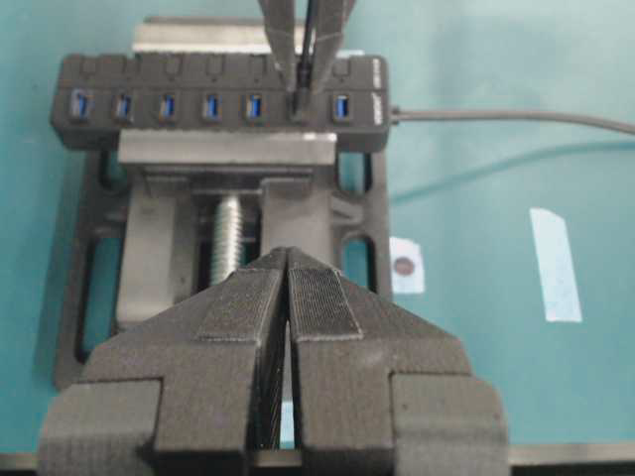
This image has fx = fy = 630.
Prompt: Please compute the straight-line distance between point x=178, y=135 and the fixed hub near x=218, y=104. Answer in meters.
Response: 0.025 metres

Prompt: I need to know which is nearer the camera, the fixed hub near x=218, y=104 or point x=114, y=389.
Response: point x=114, y=389

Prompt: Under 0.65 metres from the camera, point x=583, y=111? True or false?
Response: true

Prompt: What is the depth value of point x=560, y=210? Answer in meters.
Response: 0.348 metres

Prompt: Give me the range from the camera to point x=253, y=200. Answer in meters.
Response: 0.305 metres

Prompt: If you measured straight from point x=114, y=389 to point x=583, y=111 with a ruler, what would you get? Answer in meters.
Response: 0.364 metres

